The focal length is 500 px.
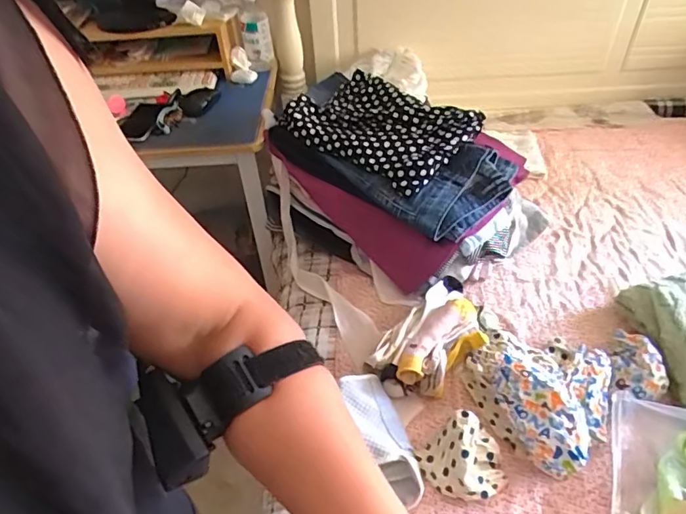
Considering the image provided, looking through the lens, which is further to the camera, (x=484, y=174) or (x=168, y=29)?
(x=168, y=29)

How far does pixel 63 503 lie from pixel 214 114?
102.5 centimetres

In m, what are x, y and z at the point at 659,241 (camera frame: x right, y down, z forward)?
(0.672, -0.033, 1.070)

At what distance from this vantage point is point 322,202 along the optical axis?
1012 millimetres

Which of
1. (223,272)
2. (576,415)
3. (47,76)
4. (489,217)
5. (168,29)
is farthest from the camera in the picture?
(168,29)

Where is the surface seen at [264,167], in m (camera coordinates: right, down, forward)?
(-0.168, -0.192, 1.078)

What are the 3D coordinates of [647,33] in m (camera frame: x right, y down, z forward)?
(0.795, -0.585, 1.314)

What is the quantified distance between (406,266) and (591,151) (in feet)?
2.231

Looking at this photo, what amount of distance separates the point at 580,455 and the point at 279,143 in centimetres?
75.4

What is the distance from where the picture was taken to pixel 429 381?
803 mm

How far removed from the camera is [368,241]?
97.4 centimetres

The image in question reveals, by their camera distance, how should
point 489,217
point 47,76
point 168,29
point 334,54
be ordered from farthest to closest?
1. point 334,54
2. point 168,29
3. point 489,217
4. point 47,76

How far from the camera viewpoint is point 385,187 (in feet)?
3.003

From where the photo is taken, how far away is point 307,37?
4.196ft

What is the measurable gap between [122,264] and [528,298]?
0.846m

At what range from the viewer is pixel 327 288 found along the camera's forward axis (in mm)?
1006

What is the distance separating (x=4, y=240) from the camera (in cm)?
20.7

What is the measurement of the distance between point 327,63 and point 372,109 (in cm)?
39.8

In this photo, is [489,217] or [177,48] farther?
[177,48]

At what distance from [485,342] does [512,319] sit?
0.122 m

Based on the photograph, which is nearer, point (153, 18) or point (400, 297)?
point (400, 297)

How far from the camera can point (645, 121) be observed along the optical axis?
137.6 cm

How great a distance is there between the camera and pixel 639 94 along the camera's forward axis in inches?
56.06
